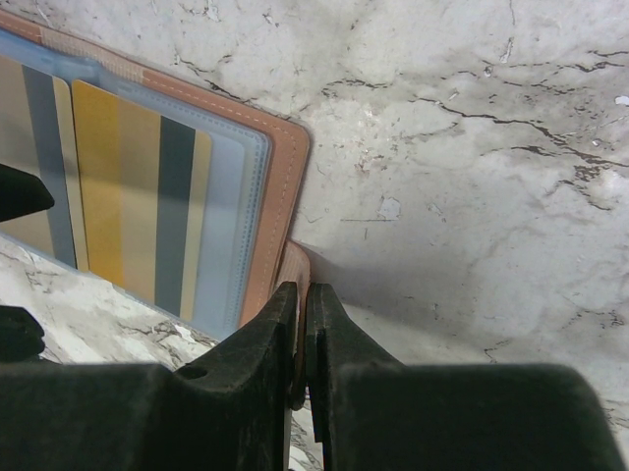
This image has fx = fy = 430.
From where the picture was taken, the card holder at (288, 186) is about 13.9 cm away.
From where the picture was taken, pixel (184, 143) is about 14.4 cm away.
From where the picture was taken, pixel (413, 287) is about 14.0 cm away.
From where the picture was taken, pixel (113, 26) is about 13.8 cm away.
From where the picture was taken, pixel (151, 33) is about 13.4 cm away.
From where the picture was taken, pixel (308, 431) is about 20.0 cm away.
